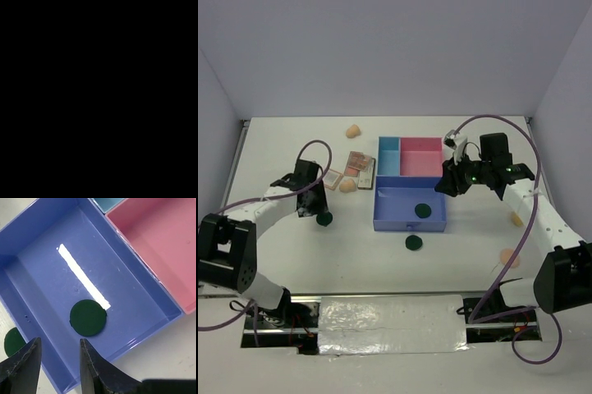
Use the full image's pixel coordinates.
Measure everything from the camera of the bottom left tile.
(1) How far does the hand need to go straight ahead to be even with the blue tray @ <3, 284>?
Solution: around 15.3 cm
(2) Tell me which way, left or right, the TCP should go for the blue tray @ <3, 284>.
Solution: left
